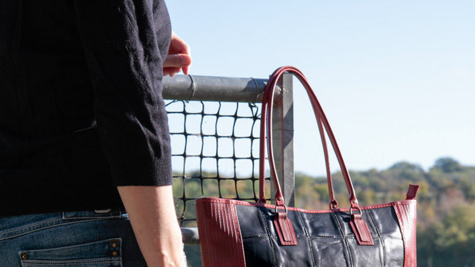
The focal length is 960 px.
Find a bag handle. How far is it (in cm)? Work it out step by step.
Position in the image: (322, 128)
Edge pixels: (271, 75), (359, 243)
Size in pixels = √((359 − 271)² + (243 − 75)²) = 190 px
Real size ≈ 36.7 cm
Depth = focal length × real size / size in pixels = 960 × 36.7 / 190 = 185.4 cm
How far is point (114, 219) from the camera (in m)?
1.351
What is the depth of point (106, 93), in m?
1.298
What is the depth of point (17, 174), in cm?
136.9
